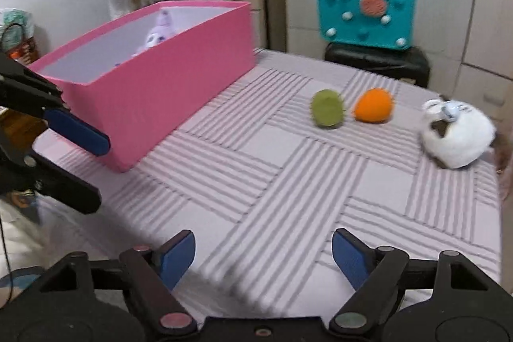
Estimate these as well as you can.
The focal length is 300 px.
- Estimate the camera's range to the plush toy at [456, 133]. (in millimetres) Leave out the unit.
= 247
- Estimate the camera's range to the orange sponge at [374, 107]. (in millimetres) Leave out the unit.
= 326
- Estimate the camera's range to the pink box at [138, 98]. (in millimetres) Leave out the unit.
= 278
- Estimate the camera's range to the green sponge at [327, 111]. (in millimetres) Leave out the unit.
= 323
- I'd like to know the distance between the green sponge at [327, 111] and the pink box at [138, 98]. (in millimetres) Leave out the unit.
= 205
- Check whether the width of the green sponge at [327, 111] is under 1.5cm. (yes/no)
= no
